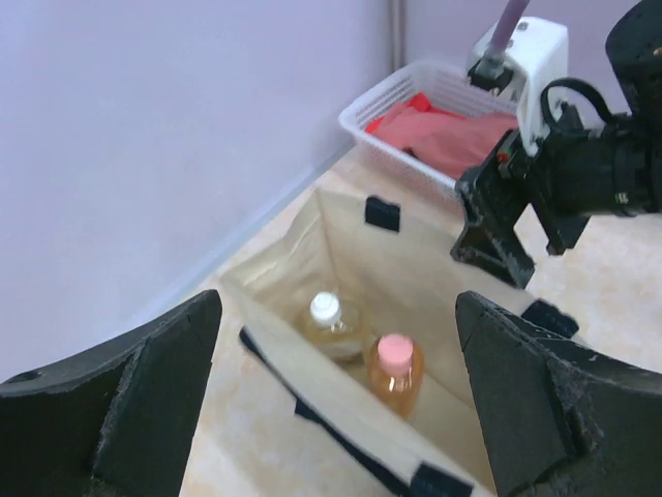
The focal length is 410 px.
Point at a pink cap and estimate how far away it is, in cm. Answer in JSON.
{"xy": [396, 347], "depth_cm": 36.4}
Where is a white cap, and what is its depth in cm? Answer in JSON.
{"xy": [325, 305], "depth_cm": 41.2}
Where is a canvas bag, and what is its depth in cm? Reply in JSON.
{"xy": [362, 247], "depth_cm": 45.6}
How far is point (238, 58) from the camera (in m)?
0.580
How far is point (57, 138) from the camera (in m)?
0.454
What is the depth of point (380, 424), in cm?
31.8
